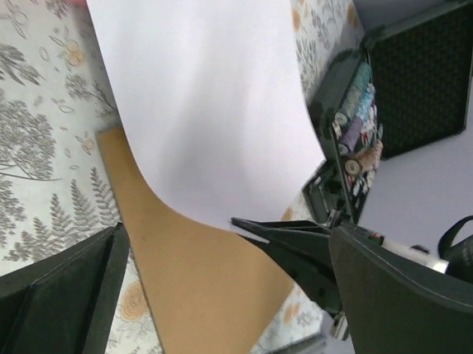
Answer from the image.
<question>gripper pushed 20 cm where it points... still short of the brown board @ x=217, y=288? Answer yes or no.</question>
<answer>no</answer>
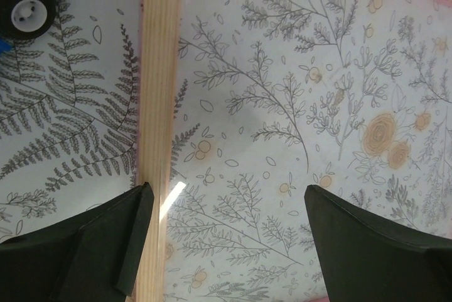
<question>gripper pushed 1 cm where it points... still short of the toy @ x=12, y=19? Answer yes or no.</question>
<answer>yes</answer>
